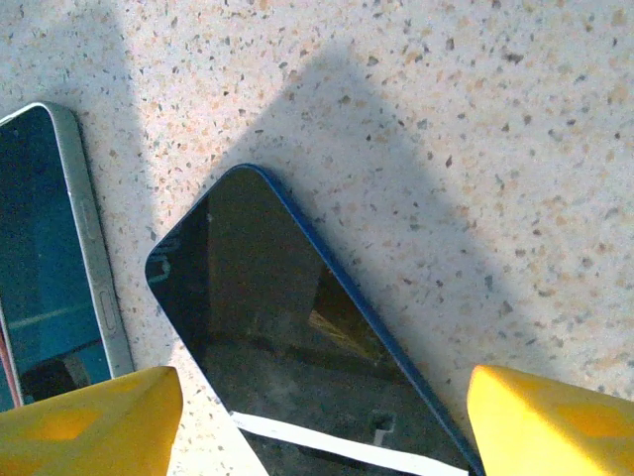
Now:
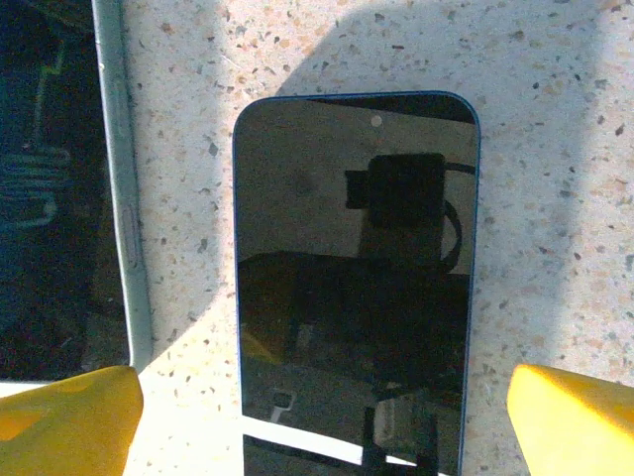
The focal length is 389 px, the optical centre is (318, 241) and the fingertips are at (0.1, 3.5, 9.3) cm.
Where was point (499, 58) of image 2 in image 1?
[335, 121]
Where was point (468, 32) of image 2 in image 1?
[306, 106]
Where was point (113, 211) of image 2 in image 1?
[91, 295]
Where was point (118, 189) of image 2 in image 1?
[92, 278]
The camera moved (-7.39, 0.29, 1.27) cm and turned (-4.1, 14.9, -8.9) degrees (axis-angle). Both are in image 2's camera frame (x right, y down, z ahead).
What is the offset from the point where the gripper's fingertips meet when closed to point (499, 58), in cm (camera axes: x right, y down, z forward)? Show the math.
Match in image 1: (335, 121)
Lens distortion: small
With the camera's turn undone = (335, 121) rotated by (4.1, -14.9, 8.9) degrees = (254, 84)
Shift in x = 254 - 499 = -245 px
Pixels from centre = 254 - 318 = -64 px
Depth = (focal length * move right - pixels from centre * move ahead) / shift = (389 * (-7.39) - (-64) * 1.27) / (-245) = (-2874.71 - (-81.28)) / (-245) = -2793.43 / (-245) = 11.4 cm
Right of the camera: about 5.4 cm
Down from the camera: about -5.5 cm
From the fingertips = (right, down, depth) - fingertips = (5.4, -5.5, 11.4) - (0.1, 3.5, 9.3) = (5.3, -9.0, 2.1) cm
Would closing now pinch that exact spot? no
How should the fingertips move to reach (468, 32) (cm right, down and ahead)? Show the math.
Match in image 1: (306, 106)
Lens distortion: small
With the camera's turn undone = (306, 106) rotated by (4.1, -14.9, 8.9) degrees = (225, 60)
Shift in x = 225 - 468 = -243 px
Pixels from centre = 225 - 318 = -93 px
Depth = (focal length * move right - pixels from centre * move ahead) / shift = (389 * (-7.39) - (-93) * 1.27) / (-243) = (-2874.71 - (-118.11)) / (-243) = -2756.6 / (-243) = 11.3 cm
Right of the camera = (x - centre x) * depth / focal length = (468 - 318) * 11.3 / 389 = 4.4 cm
Down from the camera = (y - centre y) * depth / focal length = (32 - 241) * 11.3 / 389 = -6.1 cm
From the fingertips = (right, down, depth) - fingertips = (4.4, -6.1, 11.3) - (0.1, 3.5, 9.3) = (4.3, -9.6, 2.0) cm
Would closing now pinch that exact spot? no
